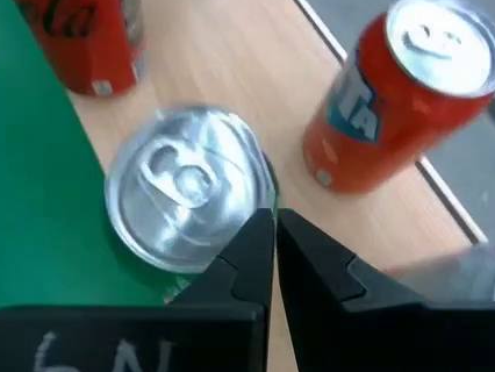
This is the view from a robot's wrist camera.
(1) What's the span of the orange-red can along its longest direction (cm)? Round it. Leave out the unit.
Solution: 13
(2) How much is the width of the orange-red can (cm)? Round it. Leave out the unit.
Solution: 6
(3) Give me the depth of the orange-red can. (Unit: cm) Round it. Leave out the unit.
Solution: 15
